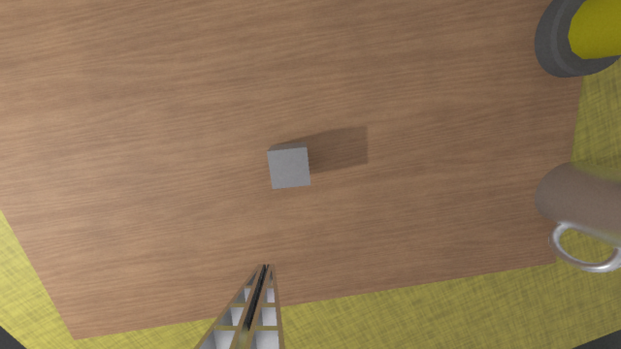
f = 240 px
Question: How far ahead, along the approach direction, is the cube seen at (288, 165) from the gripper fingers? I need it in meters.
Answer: That'd be 0.129 meters.

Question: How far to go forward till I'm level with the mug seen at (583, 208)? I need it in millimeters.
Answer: 128 millimeters.

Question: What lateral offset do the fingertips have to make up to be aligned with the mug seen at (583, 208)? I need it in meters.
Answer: Roughly 0.309 meters right.

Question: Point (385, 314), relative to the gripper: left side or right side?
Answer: That's right.

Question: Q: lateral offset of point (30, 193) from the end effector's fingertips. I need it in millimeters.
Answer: 305 millimeters left, more or less.

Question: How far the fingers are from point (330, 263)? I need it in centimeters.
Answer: Approximately 21.4 centimeters.

